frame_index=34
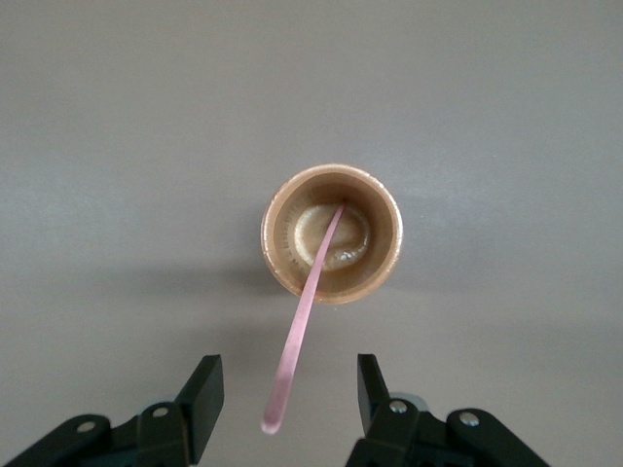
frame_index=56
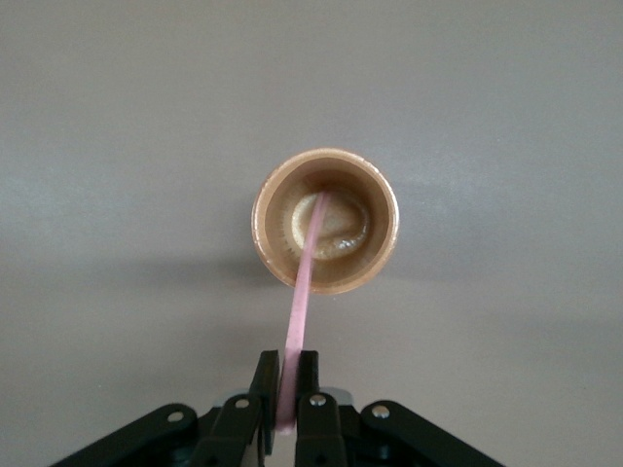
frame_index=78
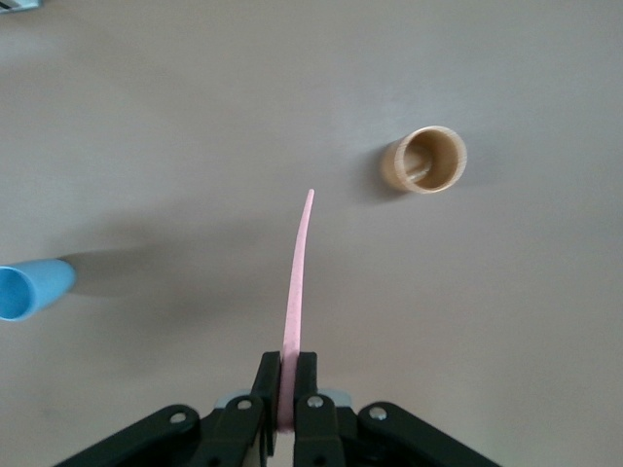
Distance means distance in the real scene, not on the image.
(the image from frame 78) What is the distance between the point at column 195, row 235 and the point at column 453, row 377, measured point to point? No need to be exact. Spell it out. forty-nine centimetres
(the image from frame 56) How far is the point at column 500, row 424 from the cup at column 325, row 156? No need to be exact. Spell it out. twenty-nine centimetres
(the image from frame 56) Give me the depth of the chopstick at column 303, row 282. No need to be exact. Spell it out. twenty centimetres
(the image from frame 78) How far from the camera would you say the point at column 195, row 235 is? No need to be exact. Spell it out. sixty-one centimetres
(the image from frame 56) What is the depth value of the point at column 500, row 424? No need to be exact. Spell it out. thirty-three centimetres
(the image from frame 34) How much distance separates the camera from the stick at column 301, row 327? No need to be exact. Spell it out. eighteen centimetres
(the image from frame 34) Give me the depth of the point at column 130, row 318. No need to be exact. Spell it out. thirty-five centimetres
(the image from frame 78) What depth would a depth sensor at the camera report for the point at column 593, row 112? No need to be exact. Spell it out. fifty-six centimetres
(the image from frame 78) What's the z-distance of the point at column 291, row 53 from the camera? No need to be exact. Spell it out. fifty-six centimetres
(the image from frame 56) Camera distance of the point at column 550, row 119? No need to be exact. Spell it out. thirty-two centimetres
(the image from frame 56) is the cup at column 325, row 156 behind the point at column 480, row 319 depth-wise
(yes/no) no
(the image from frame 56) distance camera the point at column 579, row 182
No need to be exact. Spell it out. thirty-two centimetres
